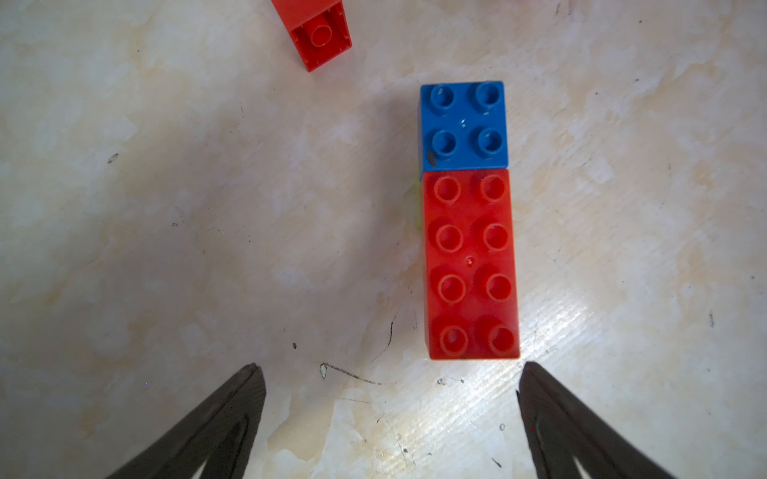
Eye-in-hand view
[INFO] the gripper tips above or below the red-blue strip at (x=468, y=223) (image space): Below.
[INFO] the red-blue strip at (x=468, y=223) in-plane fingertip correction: 3 centimeters right, then 5 centimeters up.
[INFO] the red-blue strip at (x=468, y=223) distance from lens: 10 centimeters.
